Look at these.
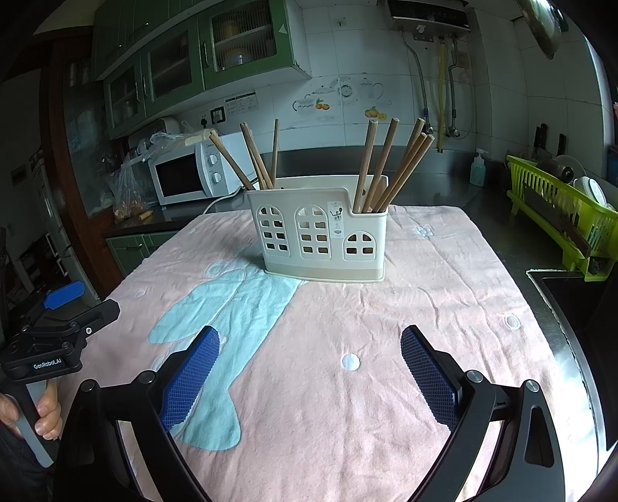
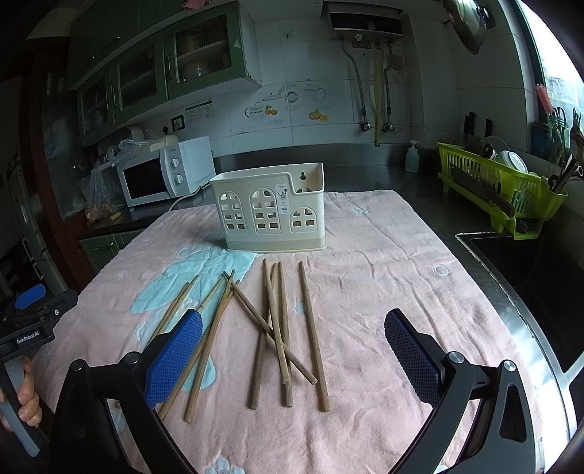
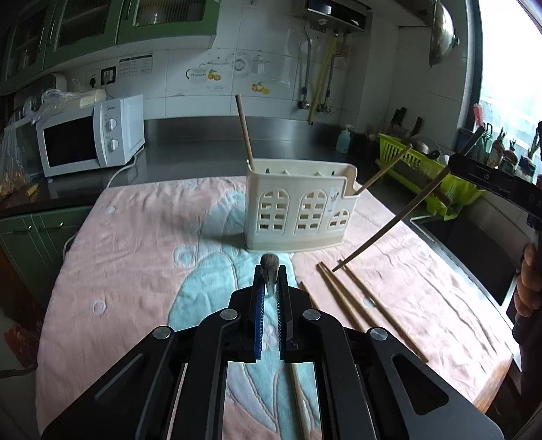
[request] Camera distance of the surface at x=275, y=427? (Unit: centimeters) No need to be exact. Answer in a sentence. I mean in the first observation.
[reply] The distance between the lens and the surface at x=275, y=427 is 18 centimetres.
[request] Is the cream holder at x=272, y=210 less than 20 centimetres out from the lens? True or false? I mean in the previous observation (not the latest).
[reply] false
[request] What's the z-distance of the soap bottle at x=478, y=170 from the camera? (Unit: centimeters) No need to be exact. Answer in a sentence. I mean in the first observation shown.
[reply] In camera coordinates, the soap bottle at x=478, y=170 has a depth of 75 centimetres.
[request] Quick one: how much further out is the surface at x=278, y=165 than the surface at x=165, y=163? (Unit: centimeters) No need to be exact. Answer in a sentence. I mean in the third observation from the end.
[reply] The surface at x=278, y=165 sits deeper in the scene than the surface at x=165, y=163, by 26 centimetres.
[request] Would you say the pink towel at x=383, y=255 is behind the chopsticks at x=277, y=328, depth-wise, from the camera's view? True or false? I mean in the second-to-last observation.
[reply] true
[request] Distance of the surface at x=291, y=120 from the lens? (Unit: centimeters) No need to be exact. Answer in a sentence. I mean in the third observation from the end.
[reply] In camera coordinates, the surface at x=291, y=120 has a depth of 99 centimetres.
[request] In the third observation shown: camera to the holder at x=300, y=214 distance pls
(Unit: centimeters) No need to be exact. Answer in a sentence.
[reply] The camera is separated from the holder at x=300, y=214 by 34 centimetres.
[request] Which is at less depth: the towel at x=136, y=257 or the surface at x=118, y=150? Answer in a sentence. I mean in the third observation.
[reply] From the camera's viewpoint, the closer of the towel at x=136, y=257 and the surface at x=118, y=150 is the towel at x=136, y=257.
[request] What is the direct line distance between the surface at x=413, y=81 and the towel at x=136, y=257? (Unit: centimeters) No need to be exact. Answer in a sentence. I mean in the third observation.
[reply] In the real scene, the surface at x=413, y=81 and the towel at x=136, y=257 are separated by 139 centimetres, point to point.
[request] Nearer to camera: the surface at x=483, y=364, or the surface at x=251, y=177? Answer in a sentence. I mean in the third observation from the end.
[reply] Comparing the surface at x=483, y=364 and the surface at x=251, y=177, the smaller distance from the camera belongs to the surface at x=483, y=364.
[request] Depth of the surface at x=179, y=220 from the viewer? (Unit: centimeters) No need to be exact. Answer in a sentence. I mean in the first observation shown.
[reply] The surface at x=179, y=220 sits 80 centimetres from the camera.
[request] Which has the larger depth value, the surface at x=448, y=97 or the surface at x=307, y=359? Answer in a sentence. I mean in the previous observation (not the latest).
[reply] When the surface at x=448, y=97 and the surface at x=307, y=359 are compared by camera distance, the farther is the surface at x=448, y=97.
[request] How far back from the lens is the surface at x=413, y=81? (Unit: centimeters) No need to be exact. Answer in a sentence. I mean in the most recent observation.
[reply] Measured from the camera, the surface at x=413, y=81 is 82 centimetres away.
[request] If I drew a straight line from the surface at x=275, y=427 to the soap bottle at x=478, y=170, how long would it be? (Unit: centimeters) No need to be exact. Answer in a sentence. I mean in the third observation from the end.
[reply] A string stretched from the surface at x=275, y=427 to the soap bottle at x=478, y=170 would measure 108 centimetres.
